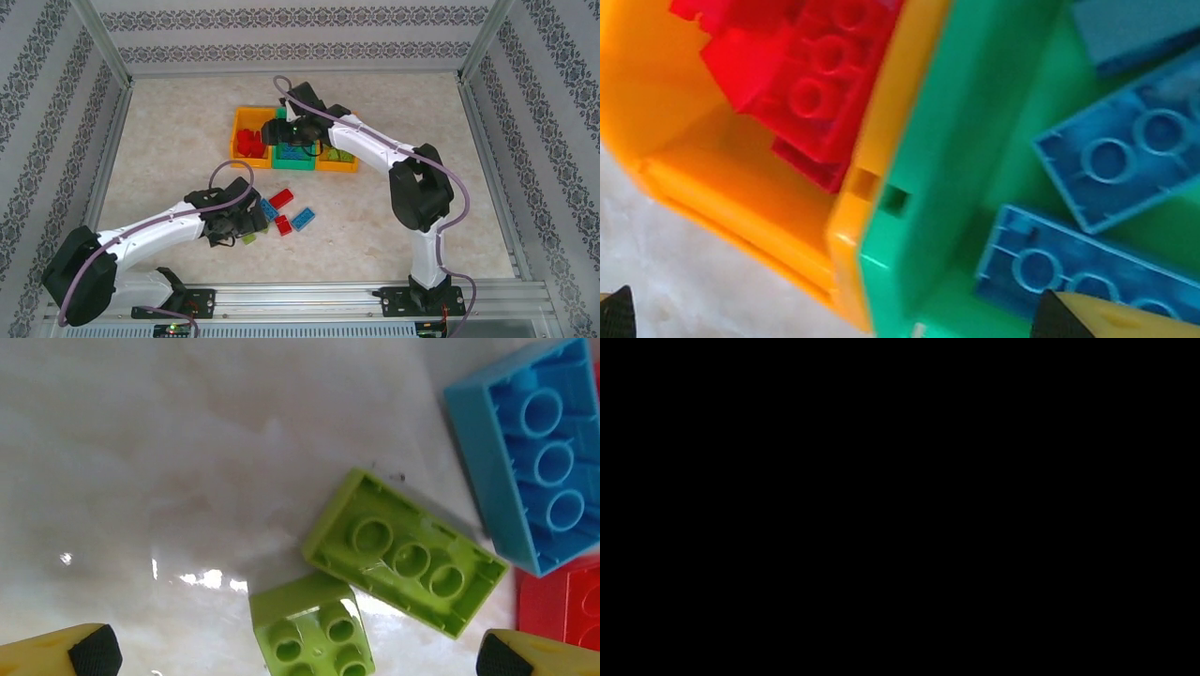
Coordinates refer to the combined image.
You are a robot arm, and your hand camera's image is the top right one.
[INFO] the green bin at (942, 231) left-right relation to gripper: right
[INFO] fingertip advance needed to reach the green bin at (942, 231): 6 centimeters
